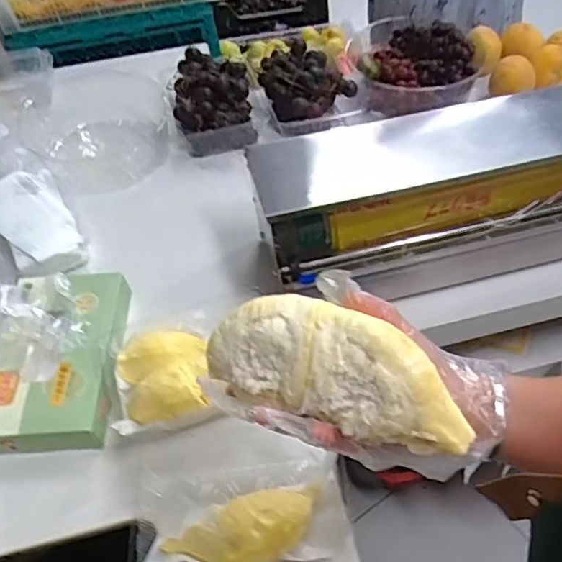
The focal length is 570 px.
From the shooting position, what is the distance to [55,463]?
66.8cm

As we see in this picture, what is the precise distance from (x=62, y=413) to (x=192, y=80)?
616 mm

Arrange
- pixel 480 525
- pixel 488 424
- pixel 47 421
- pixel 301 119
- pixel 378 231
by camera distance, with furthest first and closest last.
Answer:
pixel 480 525, pixel 301 119, pixel 378 231, pixel 47 421, pixel 488 424

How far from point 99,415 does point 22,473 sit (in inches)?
4.38

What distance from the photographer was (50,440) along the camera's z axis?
0.66m

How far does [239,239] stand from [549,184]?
1.462 feet

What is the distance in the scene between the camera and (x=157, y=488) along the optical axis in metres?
0.62

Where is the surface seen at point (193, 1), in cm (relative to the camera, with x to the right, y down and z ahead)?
(-16.0, -52.7, 124.5)

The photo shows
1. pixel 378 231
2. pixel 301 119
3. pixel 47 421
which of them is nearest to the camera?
pixel 47 421

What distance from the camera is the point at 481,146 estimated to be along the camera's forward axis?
0.74m

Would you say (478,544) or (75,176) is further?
(478,544)

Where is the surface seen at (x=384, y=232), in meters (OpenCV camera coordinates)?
(0.143, -0.060, 0.782)

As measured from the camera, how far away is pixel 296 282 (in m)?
0.76

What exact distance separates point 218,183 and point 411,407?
70.6 centimetres

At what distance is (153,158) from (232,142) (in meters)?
0.14

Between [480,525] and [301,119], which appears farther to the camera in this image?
[480,525]

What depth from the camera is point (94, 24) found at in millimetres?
1242

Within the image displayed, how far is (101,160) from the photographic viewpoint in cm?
104.7

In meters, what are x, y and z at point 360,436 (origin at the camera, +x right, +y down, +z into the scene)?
(0.051, 0.099, 0.347)

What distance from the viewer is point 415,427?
0.35 meters

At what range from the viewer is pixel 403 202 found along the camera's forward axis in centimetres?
76.8

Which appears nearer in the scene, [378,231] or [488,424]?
[488,424]

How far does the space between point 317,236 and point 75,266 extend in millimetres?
357
